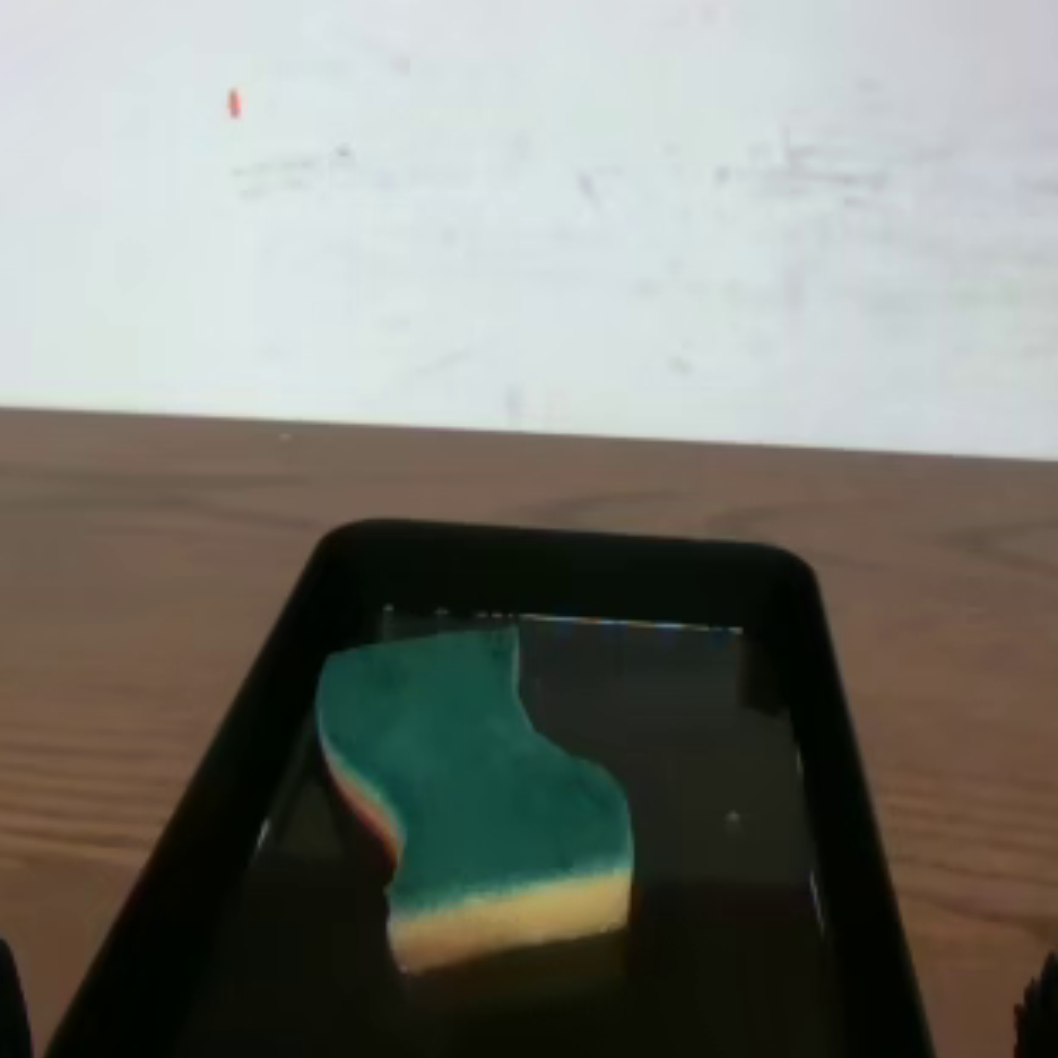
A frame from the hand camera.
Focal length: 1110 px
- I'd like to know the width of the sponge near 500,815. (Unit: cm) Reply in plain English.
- Edge to edge, the sponge near 500,815 spans 7 cm.
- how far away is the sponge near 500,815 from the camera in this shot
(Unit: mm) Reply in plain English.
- From the lens, the sponge near 500,815 is about 308 mm away.
